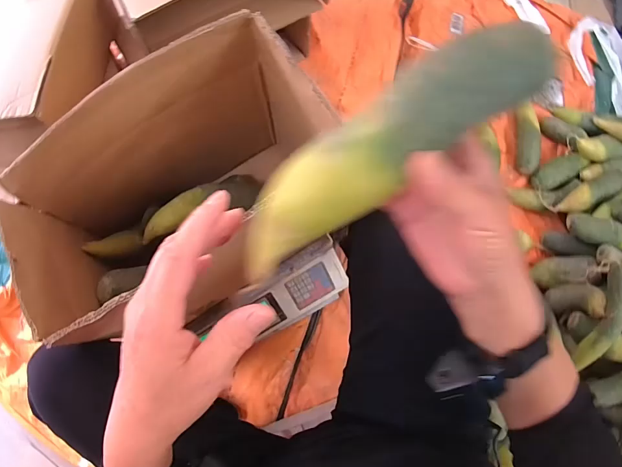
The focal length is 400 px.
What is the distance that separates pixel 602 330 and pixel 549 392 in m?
0.495

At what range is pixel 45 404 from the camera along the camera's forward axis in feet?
1.088

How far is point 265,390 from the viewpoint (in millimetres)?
726

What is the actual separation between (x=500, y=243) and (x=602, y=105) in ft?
3.499

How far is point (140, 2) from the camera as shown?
476 mm

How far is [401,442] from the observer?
0.365m

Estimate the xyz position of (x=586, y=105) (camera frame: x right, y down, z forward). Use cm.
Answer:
(78.7, -36.7, 89.9)

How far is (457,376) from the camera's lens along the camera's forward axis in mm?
249

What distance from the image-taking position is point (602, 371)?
62.2 cm

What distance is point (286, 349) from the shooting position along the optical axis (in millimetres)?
740

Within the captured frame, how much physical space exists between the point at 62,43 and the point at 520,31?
23.45 inches

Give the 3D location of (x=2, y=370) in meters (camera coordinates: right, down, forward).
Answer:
(-0.751, 0.331, 0.718)

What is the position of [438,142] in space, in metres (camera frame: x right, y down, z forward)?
(0.068, -0.048, 0.202)

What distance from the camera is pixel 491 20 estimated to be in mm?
947

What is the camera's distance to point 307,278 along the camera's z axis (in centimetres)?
71.3

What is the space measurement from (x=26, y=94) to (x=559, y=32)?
135.8 centimetres
